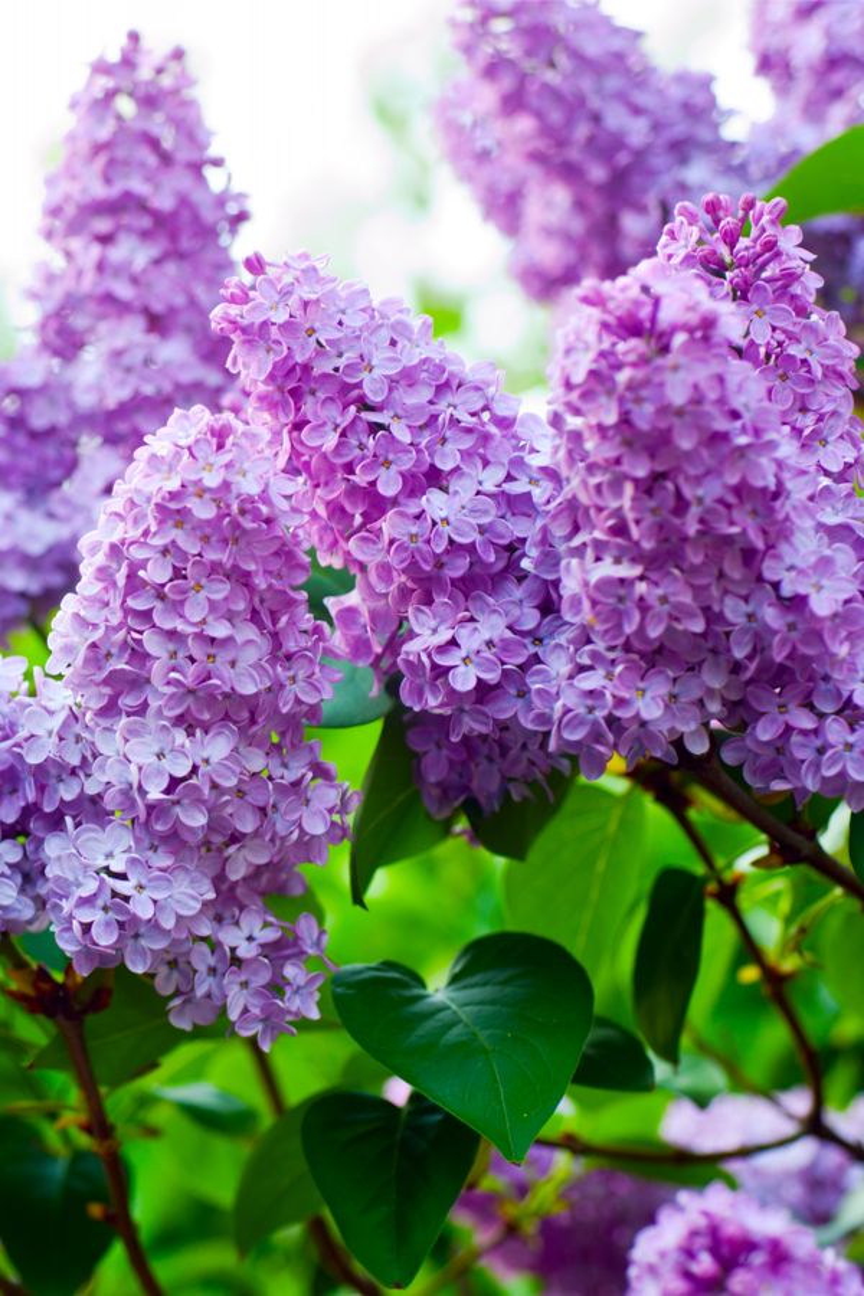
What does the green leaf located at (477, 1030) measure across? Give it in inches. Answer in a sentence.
Width-wise, the green leaf located at (477, 1030) comes in at 2.5 inches.

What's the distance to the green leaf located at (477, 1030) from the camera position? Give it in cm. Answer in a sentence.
The z-distance from the camera to the green leaf located at (477, 1030) is 62.3 centimeters.

